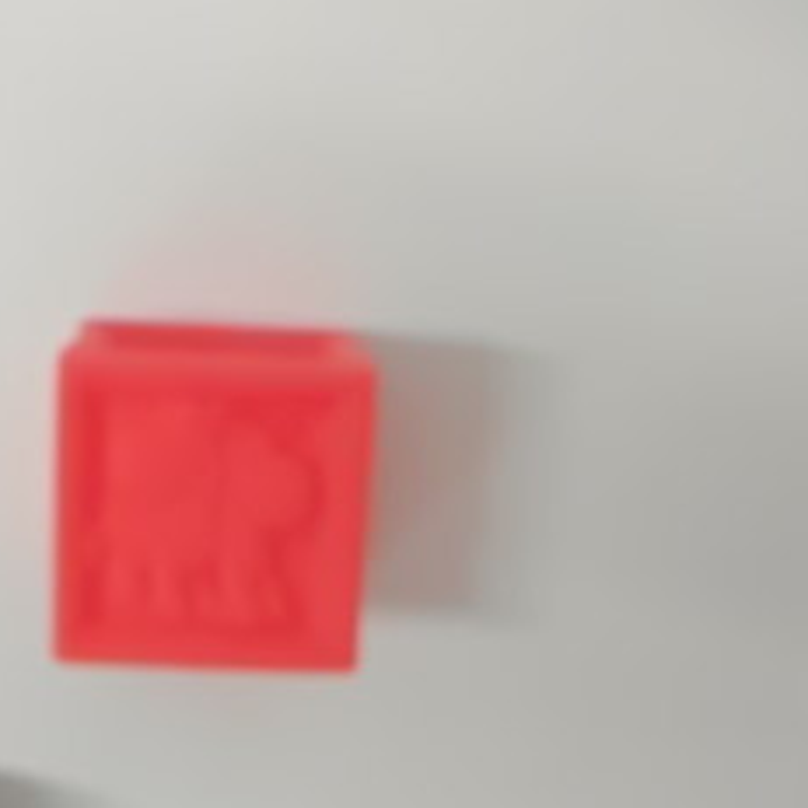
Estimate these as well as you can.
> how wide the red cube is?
5.2 cm
